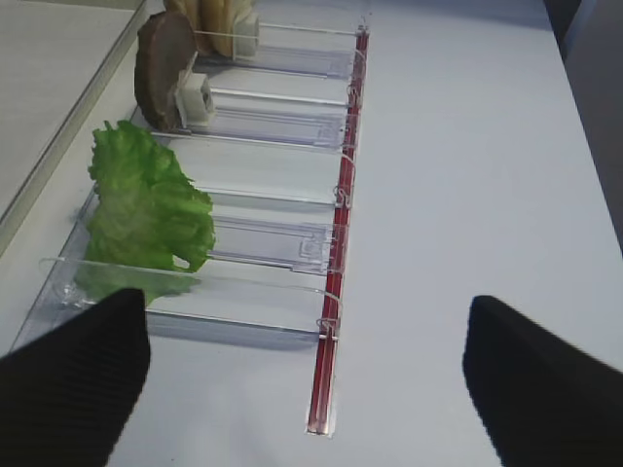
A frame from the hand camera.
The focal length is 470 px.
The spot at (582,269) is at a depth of 33.4 centimetres.
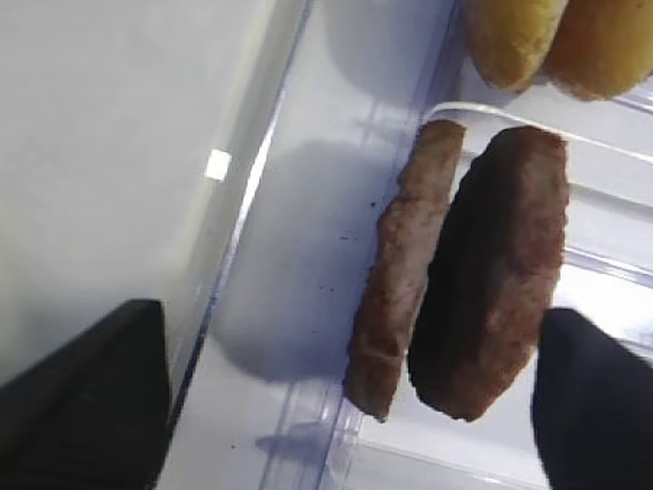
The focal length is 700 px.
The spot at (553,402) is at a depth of 11.3 centimetres.
